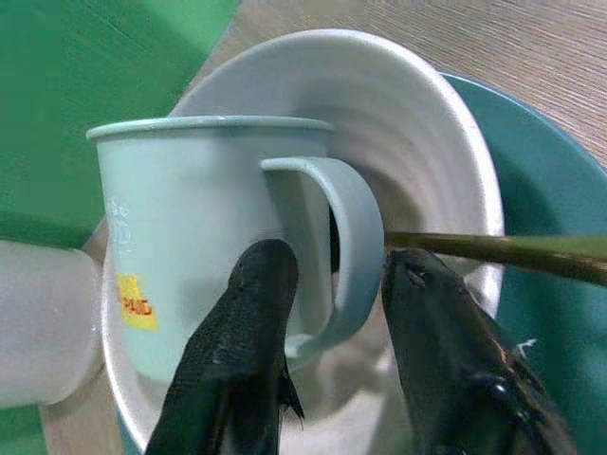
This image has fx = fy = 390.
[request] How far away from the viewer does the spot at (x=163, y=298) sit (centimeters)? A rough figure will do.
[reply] Around 11 cm.
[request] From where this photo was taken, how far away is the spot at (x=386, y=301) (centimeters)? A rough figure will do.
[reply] I'd say 9 cm.
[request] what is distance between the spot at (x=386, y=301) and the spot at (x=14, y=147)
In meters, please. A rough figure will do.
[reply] About 0.26 m.
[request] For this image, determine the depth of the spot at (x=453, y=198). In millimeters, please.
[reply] It's about 112 mm away.
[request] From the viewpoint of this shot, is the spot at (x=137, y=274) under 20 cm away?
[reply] yes
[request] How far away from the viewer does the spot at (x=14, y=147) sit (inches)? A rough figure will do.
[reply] Roughly 10 in from the viewpoint.
